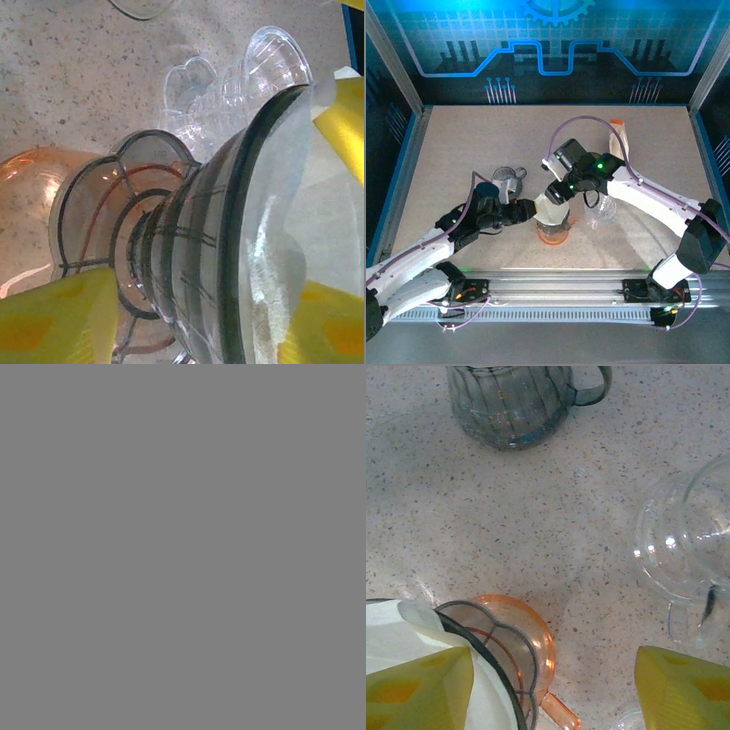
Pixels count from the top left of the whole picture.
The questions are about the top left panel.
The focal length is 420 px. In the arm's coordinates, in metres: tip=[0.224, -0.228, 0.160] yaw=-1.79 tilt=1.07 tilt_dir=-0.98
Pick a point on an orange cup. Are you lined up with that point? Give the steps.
Orange cup: at (9, 231)
Where the gripper would land if lowered vertically: (187, 292)
Offset right in the picture ≈ 0.038 m (measured in the arm's xy plane; from this camera angle, the point appears left of the landing spot)
Offset up in the picture ≈ 0.012 m
Picture right, in the arm's axes = (cos(yaw), sin(yaw)) = (cos(-1.79), sin(-1.79)) = (-0.217, -0.976)
Picture up, in the arm's axes = (-sin(yaw), cos(yaw)) = (0.976, -0.217)
Move = offset right * picture right + offset up * picture up = 0.038 * (-0.217, -0.976) + 0.012 * (0.976, -0.217) = (0.003, -0.040) m
Target = tip + move = (0.224, -0.228) + (0.003, -0.040) = (0.227, -0.268) m
Distance to move = sqrt(0.003^2 + (-0.040)^2) = 0.040 m
Lined up (within 0.02 m)? 0.040 >= 0.02, so no
